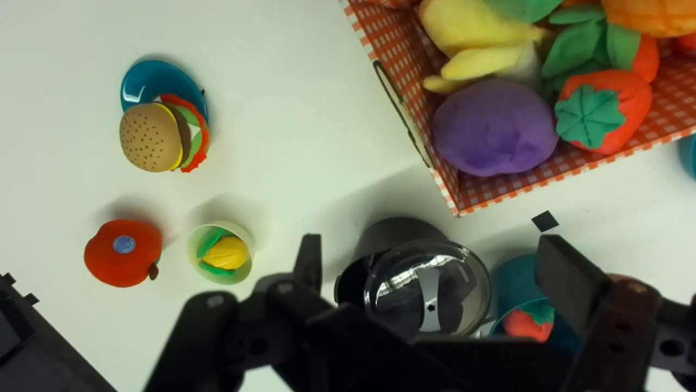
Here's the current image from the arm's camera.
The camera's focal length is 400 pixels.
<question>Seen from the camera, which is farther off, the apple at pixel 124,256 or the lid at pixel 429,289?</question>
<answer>The apple</answer>
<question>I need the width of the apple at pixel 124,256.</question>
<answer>6.8 cm</answer>
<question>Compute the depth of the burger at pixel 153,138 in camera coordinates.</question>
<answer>36.0 cm</answer>
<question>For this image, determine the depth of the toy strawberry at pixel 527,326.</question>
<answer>39.1 cm</answer>
